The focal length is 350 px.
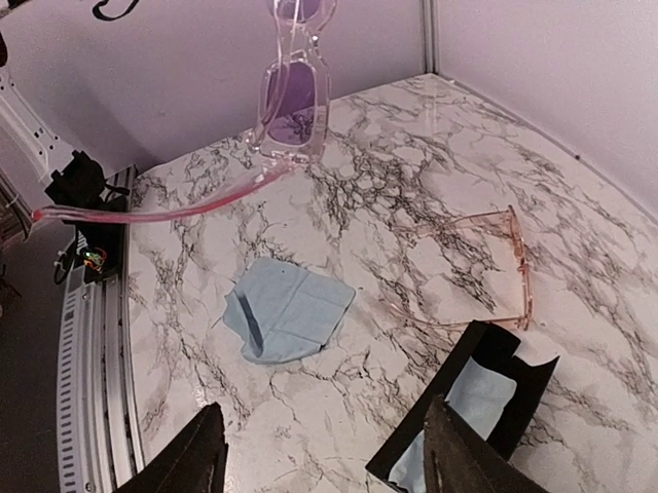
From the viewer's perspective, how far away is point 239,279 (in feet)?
1.363

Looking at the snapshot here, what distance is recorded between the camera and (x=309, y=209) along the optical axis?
0.481 m

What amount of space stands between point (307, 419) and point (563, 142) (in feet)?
1.987

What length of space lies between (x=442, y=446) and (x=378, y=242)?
0.348m

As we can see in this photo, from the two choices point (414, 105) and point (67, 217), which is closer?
point (67, 217)

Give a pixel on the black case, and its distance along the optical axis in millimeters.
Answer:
(491, 347), 289 millimeters

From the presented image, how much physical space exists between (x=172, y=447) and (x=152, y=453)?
0.971 ft

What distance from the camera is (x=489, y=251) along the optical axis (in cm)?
38.1

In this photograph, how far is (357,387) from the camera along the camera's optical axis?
30.6cm

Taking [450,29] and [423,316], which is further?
[450,29]

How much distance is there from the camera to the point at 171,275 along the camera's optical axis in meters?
0.440

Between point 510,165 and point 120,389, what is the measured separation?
60.3 cm

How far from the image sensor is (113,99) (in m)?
0.578

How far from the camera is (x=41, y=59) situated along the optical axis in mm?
462

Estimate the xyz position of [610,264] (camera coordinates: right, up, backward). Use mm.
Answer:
(352, -25, -331)

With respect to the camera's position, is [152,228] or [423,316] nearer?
[423,316]

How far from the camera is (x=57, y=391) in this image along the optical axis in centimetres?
33.8

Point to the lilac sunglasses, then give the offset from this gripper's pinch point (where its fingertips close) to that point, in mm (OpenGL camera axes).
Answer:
[293,98], offset (-16, 132, -91)

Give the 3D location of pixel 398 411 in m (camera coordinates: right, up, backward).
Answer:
(0.069, -0.147, -0.284)
